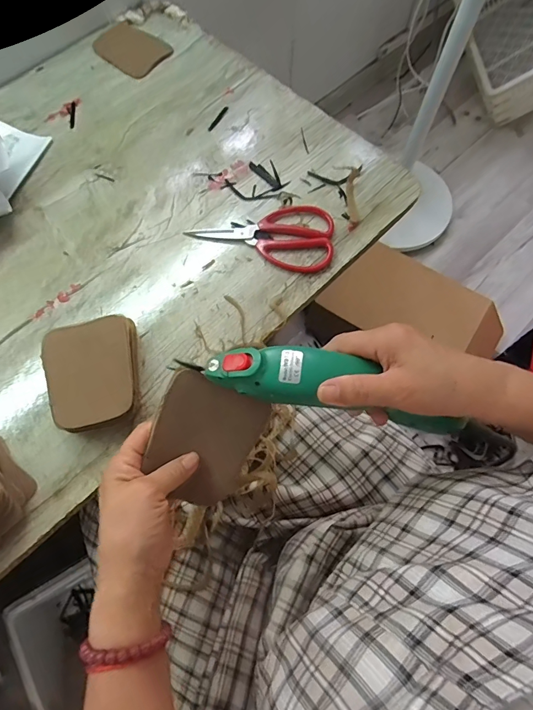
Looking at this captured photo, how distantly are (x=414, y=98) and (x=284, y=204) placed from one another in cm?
110.1

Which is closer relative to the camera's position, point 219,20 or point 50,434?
point 50,434

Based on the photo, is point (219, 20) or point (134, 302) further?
point (219, 20)

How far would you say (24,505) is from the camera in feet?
1.31

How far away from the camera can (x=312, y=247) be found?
0.53 meters

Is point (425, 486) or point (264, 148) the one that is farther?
point (264, 148)

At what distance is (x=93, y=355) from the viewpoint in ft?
1.42

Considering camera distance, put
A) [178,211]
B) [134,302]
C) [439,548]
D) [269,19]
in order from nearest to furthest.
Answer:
[439,548] → [134,302] → [178,211] → [269,19]

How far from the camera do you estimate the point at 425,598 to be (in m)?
0.21

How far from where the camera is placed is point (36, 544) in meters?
0.40

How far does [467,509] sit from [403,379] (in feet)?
0.30

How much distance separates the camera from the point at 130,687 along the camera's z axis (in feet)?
0.85

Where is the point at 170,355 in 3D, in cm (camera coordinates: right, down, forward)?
(-11.3, 0.1, 47.4)

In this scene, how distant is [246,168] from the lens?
0.59 meters

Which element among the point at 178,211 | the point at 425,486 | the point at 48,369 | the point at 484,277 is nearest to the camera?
the point at 425,486

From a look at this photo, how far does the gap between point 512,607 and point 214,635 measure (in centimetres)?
30.0

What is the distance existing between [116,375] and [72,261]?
7.72 inches

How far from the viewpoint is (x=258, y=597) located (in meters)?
0.40

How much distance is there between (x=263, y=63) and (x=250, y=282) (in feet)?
3.00

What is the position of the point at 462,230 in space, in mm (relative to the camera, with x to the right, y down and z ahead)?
(587, -373, 1228)

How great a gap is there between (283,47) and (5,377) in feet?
3.55

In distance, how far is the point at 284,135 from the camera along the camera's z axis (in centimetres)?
61.1

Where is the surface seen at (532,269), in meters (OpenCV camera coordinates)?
(0.767, -0.247, 1.186)
